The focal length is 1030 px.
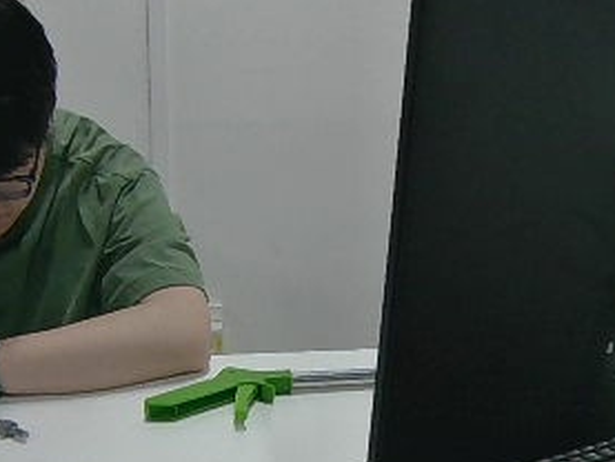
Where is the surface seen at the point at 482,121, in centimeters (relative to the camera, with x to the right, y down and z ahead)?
(9.5, -6.0, 55.6)

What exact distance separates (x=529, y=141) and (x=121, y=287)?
716 millimetres

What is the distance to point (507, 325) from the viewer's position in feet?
2.00

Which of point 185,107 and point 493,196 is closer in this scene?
point 493,196

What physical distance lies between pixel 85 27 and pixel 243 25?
337 mm

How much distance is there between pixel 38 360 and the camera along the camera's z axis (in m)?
1.08

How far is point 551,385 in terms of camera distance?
25.32 inches

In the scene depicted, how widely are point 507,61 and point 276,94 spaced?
1.86m

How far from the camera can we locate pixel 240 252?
246.6cm

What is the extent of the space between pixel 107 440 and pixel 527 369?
500 millimetres

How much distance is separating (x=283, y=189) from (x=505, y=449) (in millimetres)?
1832

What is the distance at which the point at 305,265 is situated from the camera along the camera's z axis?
8.200ft

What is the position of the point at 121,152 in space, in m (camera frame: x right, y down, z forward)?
(-0.227, -0.095, 1.299)

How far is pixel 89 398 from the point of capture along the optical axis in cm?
109.1

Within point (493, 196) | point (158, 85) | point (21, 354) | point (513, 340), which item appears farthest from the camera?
point (158, 85)

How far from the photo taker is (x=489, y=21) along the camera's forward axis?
541 mm

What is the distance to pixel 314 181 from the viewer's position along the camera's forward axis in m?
2.46

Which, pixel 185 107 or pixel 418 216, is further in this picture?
pixel 185 107

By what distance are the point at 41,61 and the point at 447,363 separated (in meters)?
0.68

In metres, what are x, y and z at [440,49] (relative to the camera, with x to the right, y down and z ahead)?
(0.069, -0.093, 0.531)

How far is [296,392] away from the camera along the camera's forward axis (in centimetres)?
110.8

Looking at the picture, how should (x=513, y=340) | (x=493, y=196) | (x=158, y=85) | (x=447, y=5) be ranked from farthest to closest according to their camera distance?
(x=158, y=85)
(x=513, y=340)
(x=493, y=196)
(x=447, y=5)

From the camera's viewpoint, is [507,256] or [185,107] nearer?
[507,256]
